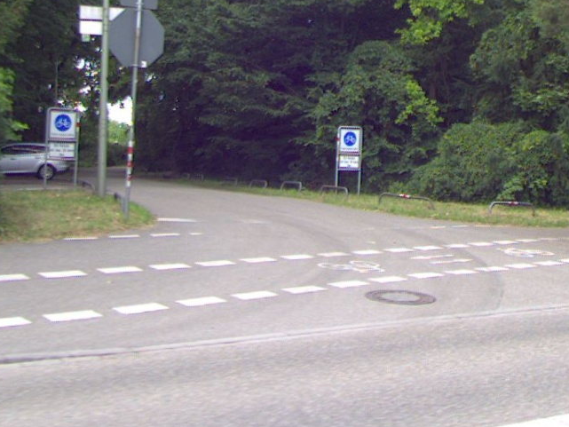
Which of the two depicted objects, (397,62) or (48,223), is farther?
(397,62)

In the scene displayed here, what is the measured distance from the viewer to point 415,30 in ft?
86.2

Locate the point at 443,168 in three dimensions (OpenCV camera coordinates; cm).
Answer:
(464, -129, 2537)

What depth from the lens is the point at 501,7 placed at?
90.2 ft

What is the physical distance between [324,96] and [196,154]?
23.4m

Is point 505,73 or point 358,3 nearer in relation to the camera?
point 505,73

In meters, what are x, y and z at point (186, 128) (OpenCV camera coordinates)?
(-5.48, -4.63, 48.94)

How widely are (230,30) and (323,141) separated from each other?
17.4ft

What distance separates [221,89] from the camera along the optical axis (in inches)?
1168

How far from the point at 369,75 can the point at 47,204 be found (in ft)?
54.0

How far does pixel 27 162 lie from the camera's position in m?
35.5

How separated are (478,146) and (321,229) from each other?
11.6 meters

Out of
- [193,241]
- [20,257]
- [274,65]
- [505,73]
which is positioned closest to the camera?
[20,257]

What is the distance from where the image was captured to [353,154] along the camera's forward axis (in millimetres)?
23682

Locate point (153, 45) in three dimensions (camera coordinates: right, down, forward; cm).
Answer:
(-212, -261, 1397)

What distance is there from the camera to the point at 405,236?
1455cm

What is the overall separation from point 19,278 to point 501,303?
16.5ft

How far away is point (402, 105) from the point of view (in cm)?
2719

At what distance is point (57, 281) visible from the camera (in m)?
9.27

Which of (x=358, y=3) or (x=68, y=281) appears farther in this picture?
(x=358, y=3)

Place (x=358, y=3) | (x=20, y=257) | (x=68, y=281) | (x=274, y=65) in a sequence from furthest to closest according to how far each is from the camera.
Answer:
(x=274, y=65) → (x=358, y=3) → (x=20, y=257) → (x=68, y=281)

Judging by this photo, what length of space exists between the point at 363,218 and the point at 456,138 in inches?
388

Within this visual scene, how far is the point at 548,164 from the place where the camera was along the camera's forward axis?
955 inches
